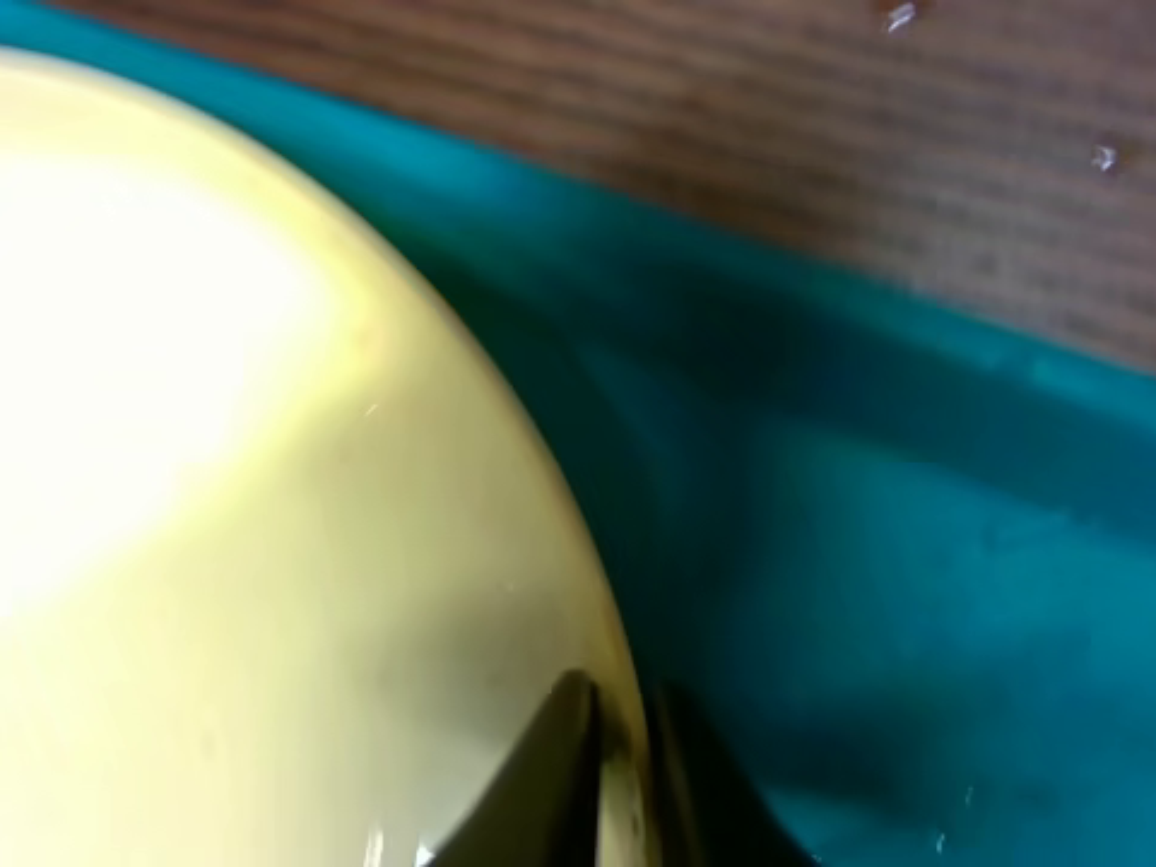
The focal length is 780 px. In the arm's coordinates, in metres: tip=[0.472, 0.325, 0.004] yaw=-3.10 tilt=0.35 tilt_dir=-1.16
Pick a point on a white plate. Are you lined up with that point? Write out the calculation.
White plate: at (225, 531)
Going straight down, the gripper lands at: (620, 717)
Error right in the picture ≈ -0.053 m
Error up in the picture ≈ 0.020 m
Picture right, in the arm's axes = (cos(yaw), sin(yaw)) = (cos(-3.10), sin(-3.10)) = (-0.999, -0.042)
Picture up, in the arm's axes = (-sin(yaw), cos(yaw)) = (0.042, -0.999)
Move = error right × picture right + error up × picture up = -0.053 × (-0.999, -0.042) + 0.020 × (0.042, -0.999) = (0.054, -0.018) m
Goal = tip + move = (0.472, 0.325) + (0.054, -0.018) = (0.526, 0.307) m
Length of the move = √(0.054² + (-0.018)²) = 0.057 m
Lined up (within 0.02 m)? 0.057 ≥ 0.02, so no
